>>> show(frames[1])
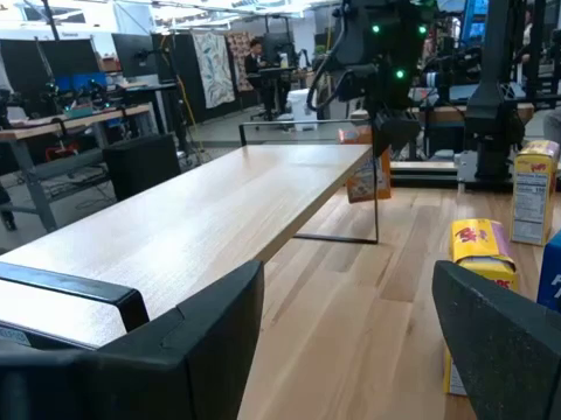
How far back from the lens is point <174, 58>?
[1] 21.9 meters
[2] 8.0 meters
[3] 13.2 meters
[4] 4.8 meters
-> 4
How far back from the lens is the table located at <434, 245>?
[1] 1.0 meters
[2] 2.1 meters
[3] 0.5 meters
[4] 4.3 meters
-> 3
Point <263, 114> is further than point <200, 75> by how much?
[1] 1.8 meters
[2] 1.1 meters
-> 2
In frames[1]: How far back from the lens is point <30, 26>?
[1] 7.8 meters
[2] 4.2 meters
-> 2
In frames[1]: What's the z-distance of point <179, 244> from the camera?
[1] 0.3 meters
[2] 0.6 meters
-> 1
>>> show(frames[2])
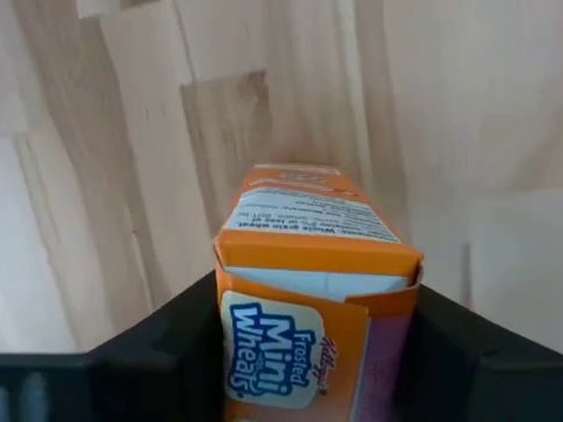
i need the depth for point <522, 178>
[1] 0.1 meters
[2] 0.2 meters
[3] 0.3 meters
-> 2
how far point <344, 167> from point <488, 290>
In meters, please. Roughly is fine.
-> 0.1 meters
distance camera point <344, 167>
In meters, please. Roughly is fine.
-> 0.2 meters
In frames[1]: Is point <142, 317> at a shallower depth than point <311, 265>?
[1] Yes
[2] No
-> 1
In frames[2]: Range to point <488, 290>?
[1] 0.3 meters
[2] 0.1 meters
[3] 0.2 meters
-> 3
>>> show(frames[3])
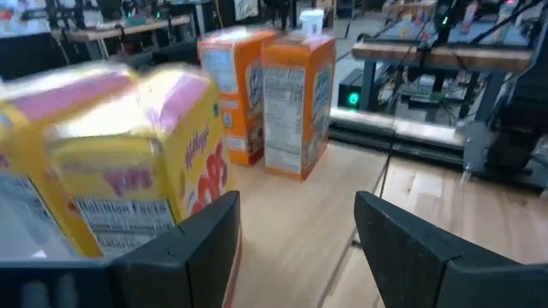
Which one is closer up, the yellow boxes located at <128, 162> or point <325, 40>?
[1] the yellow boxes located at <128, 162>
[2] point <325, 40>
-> 1
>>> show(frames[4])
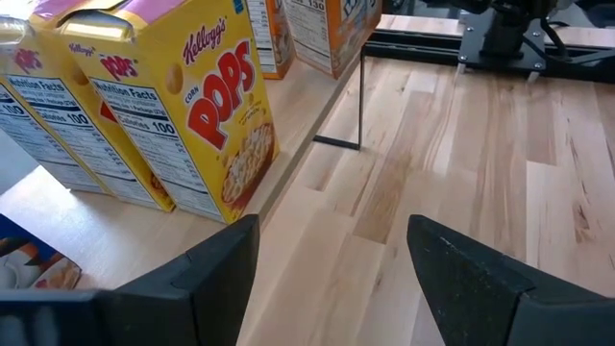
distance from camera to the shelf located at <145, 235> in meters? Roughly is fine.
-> 0.2 meters
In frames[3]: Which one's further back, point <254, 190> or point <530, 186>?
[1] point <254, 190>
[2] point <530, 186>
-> 2
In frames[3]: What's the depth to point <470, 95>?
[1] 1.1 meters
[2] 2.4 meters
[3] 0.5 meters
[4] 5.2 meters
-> 2
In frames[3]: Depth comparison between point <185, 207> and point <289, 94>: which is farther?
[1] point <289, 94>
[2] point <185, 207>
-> 1
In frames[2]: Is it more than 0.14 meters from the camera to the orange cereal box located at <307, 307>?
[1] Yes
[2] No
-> 2
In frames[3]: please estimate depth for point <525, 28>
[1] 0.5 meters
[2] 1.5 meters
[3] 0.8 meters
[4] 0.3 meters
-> 2
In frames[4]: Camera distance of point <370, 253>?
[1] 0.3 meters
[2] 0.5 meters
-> 1
